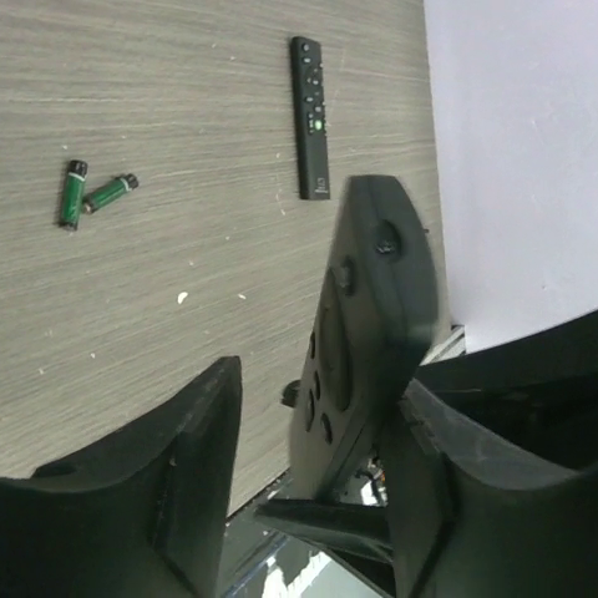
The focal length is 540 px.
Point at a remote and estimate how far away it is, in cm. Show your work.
Pixel: (305, 50)
Opposite edges: (305, 37), (314, 199)
Apparent size = √((314 − 305)² + (199 − 37)²) = 162 px
Real size ≈ 15.1 cm
Depth = focal length × real size ÷ apparent size = 540 × 15.1 ÷ 162 = 50.3 cm
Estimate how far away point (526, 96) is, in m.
0.73
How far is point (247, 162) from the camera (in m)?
0.46
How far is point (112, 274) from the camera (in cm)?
35.8
